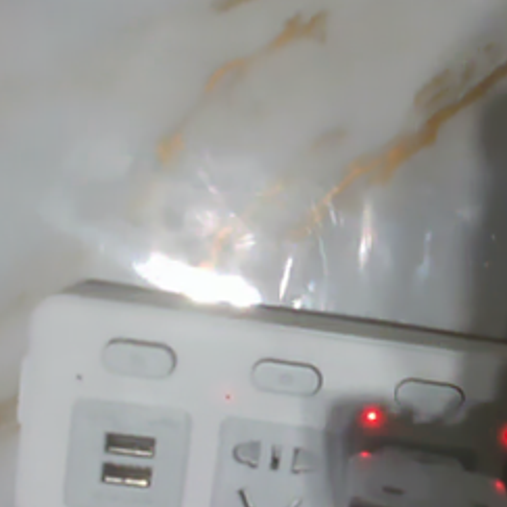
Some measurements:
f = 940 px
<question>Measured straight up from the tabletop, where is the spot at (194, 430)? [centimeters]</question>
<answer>About 3.2 cm.</answer>
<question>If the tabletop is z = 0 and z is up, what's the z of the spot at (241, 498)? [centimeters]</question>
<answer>About 3.1 cm.</answer>
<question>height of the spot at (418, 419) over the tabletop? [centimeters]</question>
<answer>About 3.2 cm.</answer>
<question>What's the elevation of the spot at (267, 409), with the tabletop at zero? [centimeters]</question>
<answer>About 3.2 cm.</answer>
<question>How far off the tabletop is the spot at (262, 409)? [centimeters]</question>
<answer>About 3.2 cm.</answer>
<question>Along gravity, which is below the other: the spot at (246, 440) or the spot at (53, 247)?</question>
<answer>The spot at (53, 247).</answer>
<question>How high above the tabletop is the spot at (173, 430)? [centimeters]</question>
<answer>About 3.2 cm.</answer>
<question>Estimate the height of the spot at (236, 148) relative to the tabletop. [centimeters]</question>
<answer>About 0.0 cm.</answer>
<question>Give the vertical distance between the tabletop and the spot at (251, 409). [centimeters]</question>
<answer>About 3.2 cm.</answer>
